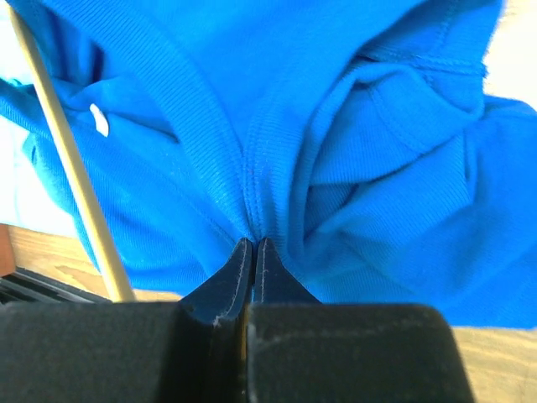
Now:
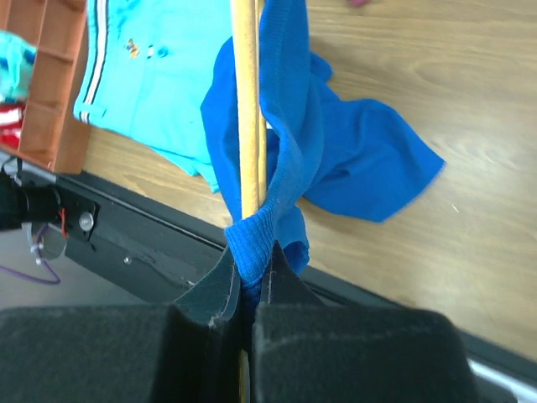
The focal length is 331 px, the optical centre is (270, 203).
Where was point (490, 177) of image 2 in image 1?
out of view
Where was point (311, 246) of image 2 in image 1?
hidden
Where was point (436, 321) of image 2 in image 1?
on the gripper
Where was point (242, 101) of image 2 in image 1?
moved
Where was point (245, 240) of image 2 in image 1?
moved
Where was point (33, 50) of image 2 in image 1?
out of view
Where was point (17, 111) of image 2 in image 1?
out of view
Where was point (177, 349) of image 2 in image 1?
on the gripper
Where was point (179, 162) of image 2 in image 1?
hidden
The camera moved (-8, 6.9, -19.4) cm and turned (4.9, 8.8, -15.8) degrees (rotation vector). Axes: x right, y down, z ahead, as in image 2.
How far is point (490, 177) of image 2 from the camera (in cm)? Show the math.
Match in image 1: out of view, so can't triangulate
Estimated depth ≈ 34.6 cm
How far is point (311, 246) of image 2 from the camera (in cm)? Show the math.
Match in image 1: hidden, so can't triangulate
Estimated depth ≈ 41.8 cm
